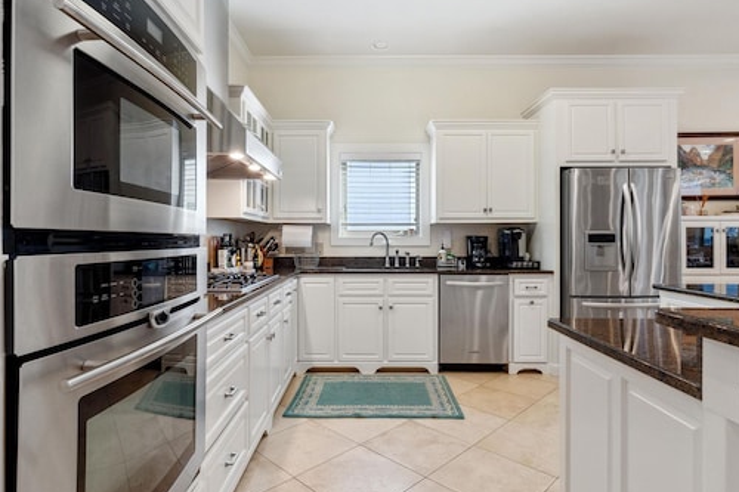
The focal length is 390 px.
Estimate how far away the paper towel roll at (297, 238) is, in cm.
380.5
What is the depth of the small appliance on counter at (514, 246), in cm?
386.9
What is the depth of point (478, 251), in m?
3.947
